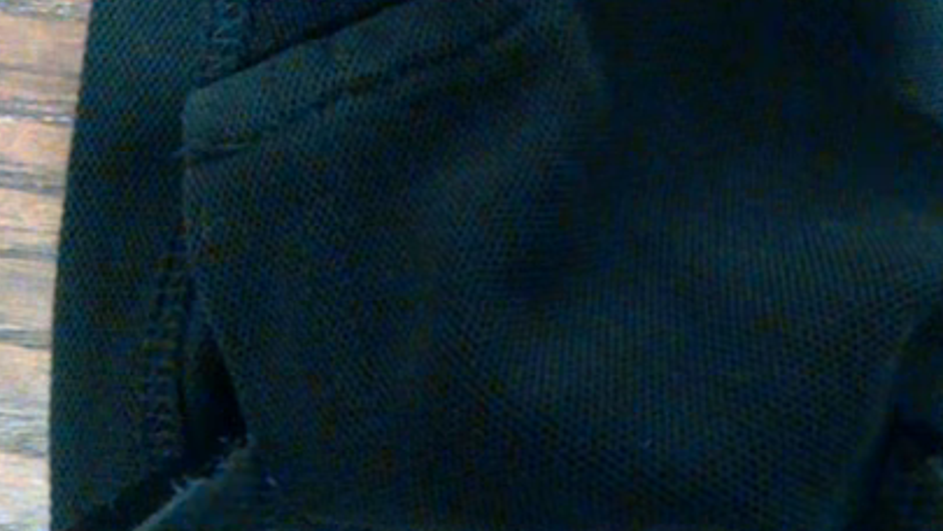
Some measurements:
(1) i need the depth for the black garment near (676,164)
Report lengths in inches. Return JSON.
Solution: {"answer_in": 3.8}
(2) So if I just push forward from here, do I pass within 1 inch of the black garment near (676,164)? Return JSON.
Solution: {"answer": false}
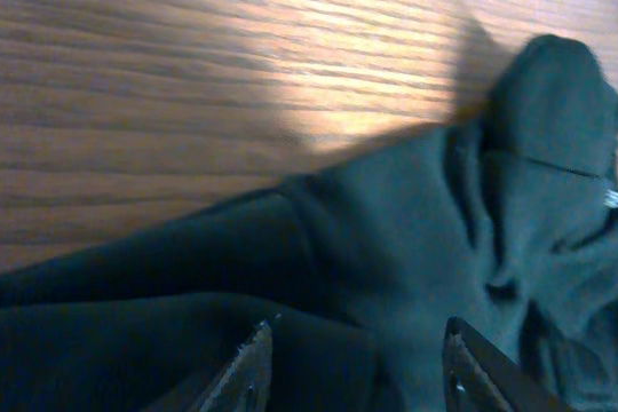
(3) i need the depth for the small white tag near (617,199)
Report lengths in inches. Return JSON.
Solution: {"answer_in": 7.0}
